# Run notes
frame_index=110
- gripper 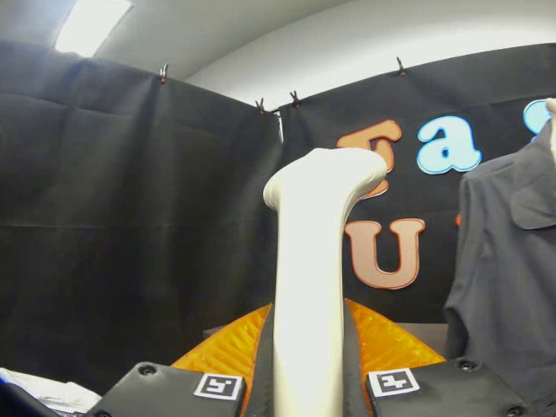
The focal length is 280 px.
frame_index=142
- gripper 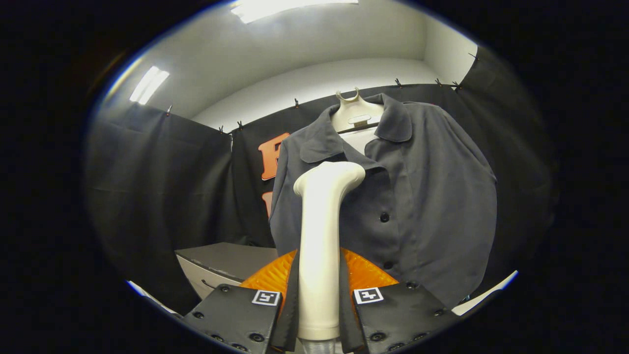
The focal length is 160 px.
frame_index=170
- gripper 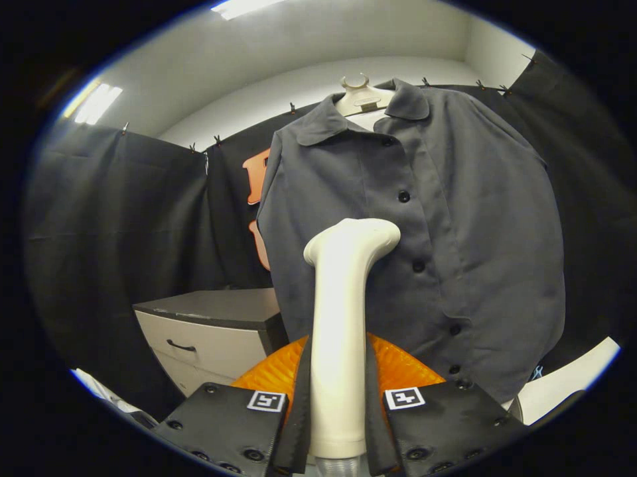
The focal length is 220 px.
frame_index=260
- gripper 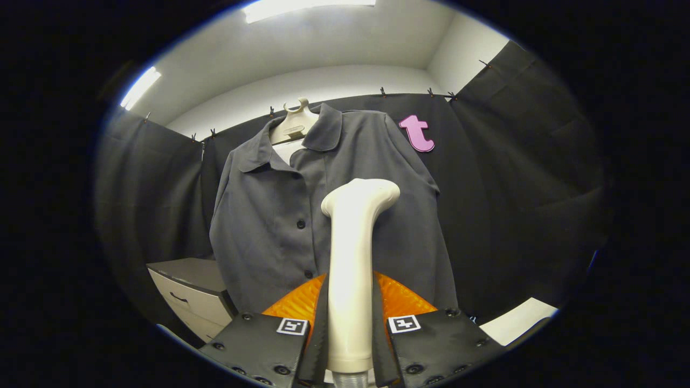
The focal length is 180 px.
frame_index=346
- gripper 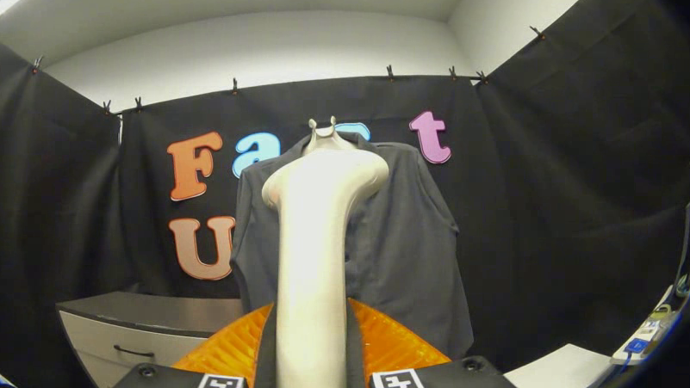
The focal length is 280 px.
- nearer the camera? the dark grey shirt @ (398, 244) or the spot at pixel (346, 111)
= dark grey shirt @ (398, 244)
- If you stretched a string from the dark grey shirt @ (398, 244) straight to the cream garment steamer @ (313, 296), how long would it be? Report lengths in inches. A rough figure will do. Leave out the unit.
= 17
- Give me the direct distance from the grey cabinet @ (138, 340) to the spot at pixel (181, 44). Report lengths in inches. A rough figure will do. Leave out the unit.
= 96
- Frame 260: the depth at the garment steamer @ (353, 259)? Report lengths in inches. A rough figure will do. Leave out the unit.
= 5
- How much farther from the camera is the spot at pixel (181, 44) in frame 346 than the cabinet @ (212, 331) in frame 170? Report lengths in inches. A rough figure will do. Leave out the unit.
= 56
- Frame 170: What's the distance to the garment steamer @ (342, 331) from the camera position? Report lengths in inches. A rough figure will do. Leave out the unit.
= 4
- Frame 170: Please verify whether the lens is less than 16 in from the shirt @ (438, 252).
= Yes
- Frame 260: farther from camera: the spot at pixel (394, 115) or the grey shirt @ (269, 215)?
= spot at pixel (394, 115)
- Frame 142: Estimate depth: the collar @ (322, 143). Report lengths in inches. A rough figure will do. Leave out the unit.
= 12
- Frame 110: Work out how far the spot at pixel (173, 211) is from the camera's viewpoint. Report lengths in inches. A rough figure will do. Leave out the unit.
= 34
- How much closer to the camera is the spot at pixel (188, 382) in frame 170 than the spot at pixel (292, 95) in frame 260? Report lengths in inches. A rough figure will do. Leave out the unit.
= 46
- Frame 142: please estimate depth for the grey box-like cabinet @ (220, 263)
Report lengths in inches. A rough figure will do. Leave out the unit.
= 16
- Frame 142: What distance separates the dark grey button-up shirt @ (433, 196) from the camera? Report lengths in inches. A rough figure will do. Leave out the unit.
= 8
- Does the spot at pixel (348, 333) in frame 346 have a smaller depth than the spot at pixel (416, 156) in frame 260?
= Yes
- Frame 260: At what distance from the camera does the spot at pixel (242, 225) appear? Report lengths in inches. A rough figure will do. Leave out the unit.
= 11
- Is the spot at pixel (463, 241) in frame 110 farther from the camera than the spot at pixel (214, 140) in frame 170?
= No
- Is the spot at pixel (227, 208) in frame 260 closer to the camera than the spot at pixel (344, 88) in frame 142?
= Yes
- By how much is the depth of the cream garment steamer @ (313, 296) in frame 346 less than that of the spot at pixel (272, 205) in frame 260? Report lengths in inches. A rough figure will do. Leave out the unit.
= 7
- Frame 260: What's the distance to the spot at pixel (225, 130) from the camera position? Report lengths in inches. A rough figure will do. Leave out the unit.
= 41
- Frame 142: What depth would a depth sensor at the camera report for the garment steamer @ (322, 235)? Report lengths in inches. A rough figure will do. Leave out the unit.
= 5
